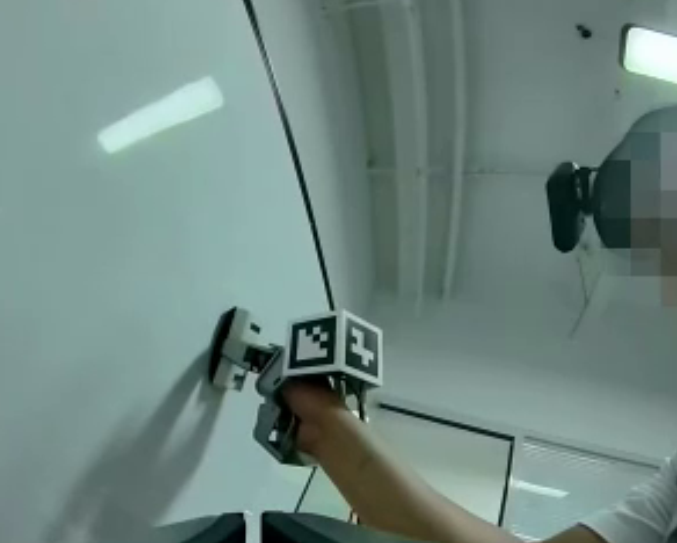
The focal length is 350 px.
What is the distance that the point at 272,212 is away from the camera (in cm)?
57.0

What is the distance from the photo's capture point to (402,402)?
7.895 feet

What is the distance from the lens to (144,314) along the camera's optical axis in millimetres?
326

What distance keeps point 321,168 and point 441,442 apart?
1.95m

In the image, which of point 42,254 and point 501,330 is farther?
point 501,330

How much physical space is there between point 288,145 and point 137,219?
1.169ft

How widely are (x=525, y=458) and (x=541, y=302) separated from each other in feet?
4.04

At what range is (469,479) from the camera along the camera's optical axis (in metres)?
2.12

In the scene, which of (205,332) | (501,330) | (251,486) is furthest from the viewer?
(501,330)

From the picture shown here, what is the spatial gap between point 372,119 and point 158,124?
86.99 inches

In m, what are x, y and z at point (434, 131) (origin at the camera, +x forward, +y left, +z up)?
(2.245, -0.612, 0.879)

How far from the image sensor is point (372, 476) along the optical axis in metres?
0.29

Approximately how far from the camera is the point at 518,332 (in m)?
2.71

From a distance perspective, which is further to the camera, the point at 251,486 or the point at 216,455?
the point at 251,486

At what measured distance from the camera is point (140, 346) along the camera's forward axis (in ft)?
1.05

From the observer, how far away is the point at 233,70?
17.94 inches

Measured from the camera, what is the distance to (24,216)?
0.21 metres

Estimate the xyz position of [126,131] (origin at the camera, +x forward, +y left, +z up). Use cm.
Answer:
(29.9, 19.6, 14.7)

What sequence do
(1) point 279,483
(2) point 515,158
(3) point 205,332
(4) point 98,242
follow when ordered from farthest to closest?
(2) point 515,158
(1) point 279,483
(3) point 205,332
(4) point 98,242

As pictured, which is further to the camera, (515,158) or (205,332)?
(515,158)

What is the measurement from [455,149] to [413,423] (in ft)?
6.02

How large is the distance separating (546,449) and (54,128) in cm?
289.6

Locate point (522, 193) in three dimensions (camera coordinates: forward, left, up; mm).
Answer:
(2388, -1245, 548)
